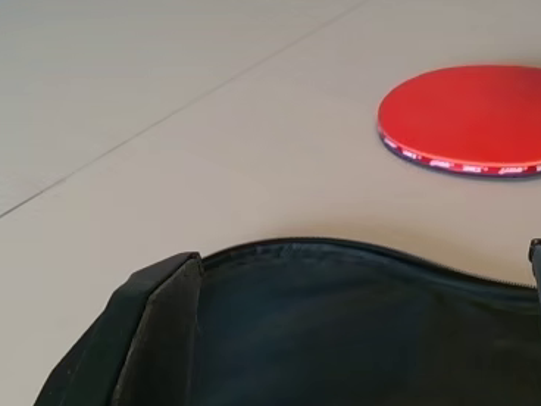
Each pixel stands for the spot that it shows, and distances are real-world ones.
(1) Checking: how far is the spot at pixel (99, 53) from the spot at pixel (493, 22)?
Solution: 17.9 inches.
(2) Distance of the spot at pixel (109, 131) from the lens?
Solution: 22.2 inches.
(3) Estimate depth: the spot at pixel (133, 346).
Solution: 3.6 inches.
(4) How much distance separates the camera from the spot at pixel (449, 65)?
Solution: 22.3 inches.
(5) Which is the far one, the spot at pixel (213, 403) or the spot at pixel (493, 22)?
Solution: The spot at pixel (493, 22).
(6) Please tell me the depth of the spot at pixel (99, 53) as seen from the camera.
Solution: 28.5 inches.
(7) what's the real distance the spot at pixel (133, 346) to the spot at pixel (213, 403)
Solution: 9.0 inches.
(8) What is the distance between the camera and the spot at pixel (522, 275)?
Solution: 13.3 inches.
